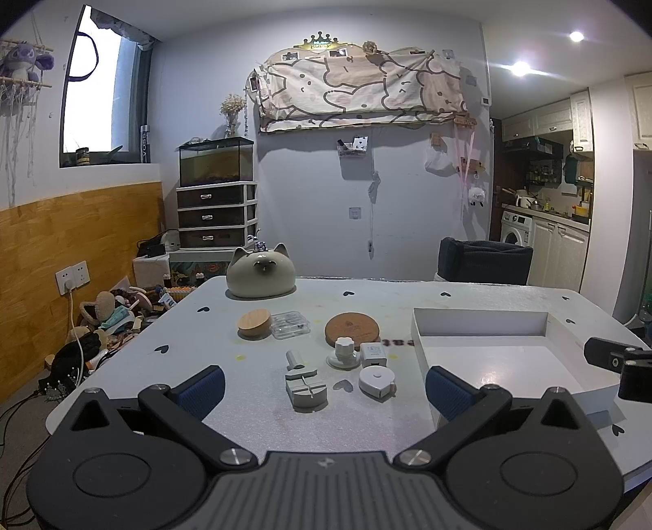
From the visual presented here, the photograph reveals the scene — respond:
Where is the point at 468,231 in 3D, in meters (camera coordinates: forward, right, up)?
(1.334, 0.692, 0.320)

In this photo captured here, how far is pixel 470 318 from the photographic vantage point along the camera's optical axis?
0.54 m

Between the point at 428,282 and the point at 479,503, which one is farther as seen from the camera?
the point at 428,282

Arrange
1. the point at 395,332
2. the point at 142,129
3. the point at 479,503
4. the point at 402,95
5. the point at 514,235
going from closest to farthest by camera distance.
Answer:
1. the point at 479,503
2. the point at 395,332
3. the point at 402,95
4. the point at 142,129
5. the point at 514,235

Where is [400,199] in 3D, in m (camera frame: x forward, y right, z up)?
(1.326, 0.344, 0.452)

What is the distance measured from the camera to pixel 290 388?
387 mm

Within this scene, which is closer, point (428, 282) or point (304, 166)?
point (428, 282)

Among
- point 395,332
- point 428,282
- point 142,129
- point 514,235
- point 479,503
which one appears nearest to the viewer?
point 479,503

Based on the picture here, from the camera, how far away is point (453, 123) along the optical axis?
113.5cm

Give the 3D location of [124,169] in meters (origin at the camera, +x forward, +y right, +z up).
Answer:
(1.090, -0.926, 0.590)

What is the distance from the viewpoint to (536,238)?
2299mm

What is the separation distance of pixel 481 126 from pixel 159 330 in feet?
4.90

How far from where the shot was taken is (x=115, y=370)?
0.42 meters

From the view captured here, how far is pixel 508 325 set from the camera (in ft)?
1.75

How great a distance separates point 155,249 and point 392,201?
1.14 meters

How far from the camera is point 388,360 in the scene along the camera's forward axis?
0.48 meters

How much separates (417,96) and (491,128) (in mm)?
404

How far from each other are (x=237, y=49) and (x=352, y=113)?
71.4 cm

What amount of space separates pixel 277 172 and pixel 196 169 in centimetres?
37.9

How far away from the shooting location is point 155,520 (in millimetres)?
37

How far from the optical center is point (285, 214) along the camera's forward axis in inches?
55.53

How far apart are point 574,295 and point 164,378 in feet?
3.58
